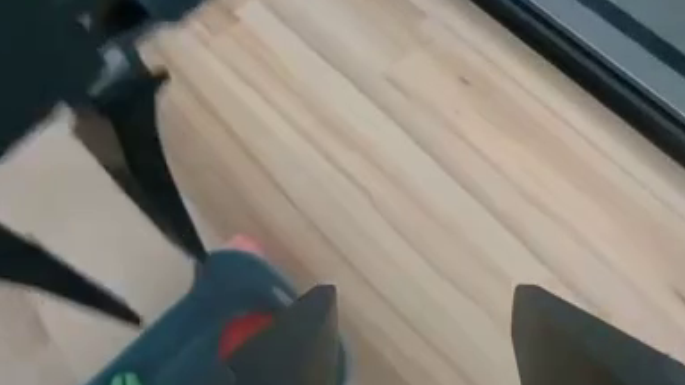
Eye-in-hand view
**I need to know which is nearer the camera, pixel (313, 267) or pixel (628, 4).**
pixel (313, 267)

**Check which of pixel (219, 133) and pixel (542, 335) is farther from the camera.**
pixel (219, 133)

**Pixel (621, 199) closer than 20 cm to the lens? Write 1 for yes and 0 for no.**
0

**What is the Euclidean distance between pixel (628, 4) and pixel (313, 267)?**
about 164.5 cm

